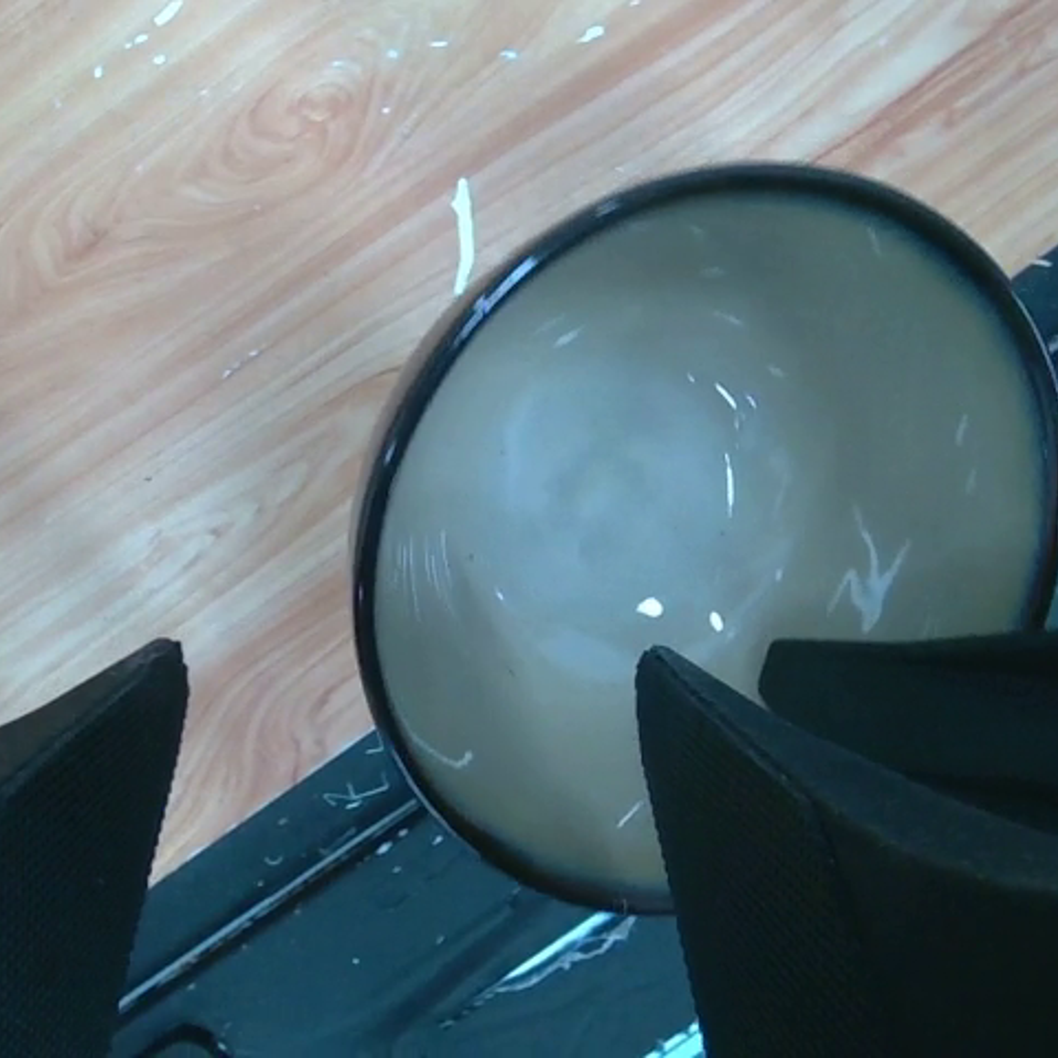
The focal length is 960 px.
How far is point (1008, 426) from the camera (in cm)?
15.8
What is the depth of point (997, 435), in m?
0.159
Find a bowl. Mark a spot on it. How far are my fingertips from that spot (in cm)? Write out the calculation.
Where the fingertips would meet: at (406, 657), depth: about 14.9 cm
Bowl: at (721, 439), depth: about 18.3 cm
Forward = object depth - fingertip depth = 18.3 - 14.9 = 3.4 cm
Right of the fingertips: about 6.0 cm
Down from the fingertips: about -3.7 cm
Total distance = sqrt(forward^2 + right^2 + down^2) = sqrt(3.4^2 + 6.0^2 + (-3.7)^2) = 7.8 cm
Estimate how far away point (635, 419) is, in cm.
18.0
